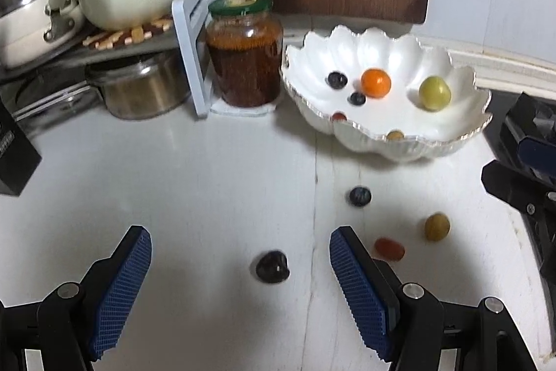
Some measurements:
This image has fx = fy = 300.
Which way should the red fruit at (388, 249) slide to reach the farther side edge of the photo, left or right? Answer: left
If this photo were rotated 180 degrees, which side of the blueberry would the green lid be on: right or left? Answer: right
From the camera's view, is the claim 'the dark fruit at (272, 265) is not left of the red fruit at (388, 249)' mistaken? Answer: yes
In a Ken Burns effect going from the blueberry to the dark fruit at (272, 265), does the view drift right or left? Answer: left
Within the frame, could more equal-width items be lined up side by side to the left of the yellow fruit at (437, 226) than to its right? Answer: yes
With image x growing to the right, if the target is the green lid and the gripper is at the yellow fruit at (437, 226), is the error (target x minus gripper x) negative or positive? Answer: negative
